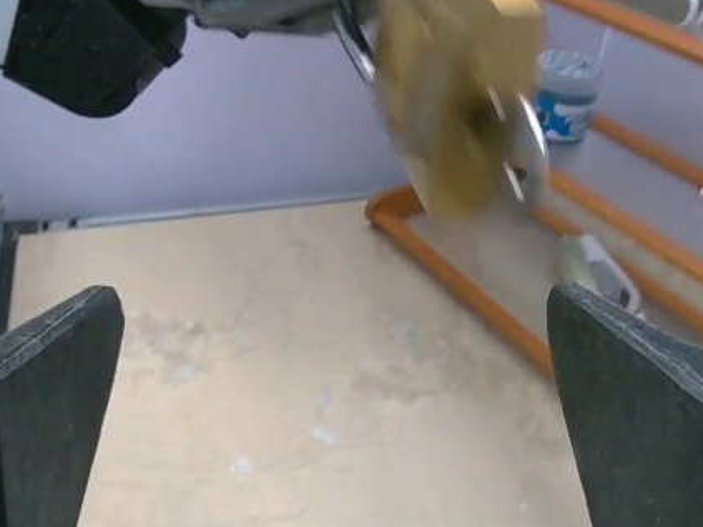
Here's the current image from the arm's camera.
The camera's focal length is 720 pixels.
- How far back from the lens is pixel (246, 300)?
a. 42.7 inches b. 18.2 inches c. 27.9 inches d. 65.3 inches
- c.
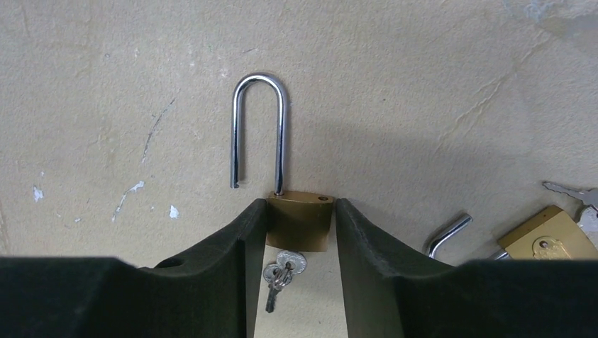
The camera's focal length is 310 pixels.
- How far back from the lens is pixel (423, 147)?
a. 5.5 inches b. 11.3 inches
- a.
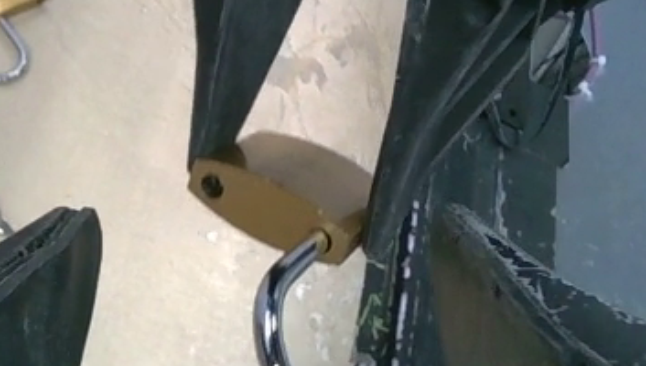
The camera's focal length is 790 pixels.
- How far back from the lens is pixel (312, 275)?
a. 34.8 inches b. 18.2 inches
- b.
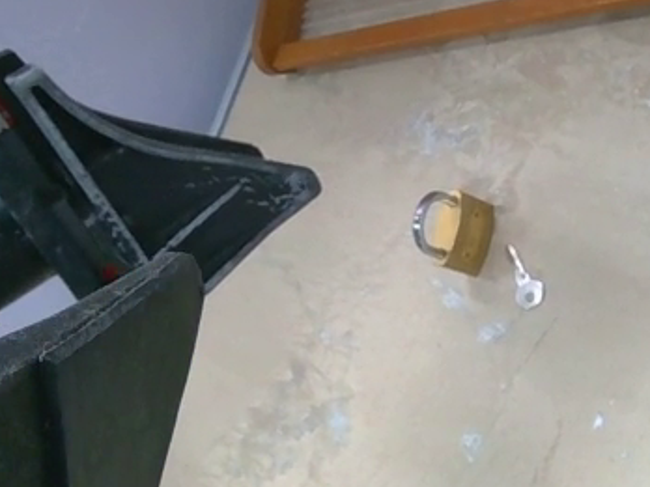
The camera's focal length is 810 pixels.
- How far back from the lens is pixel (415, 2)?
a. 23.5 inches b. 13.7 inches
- a.
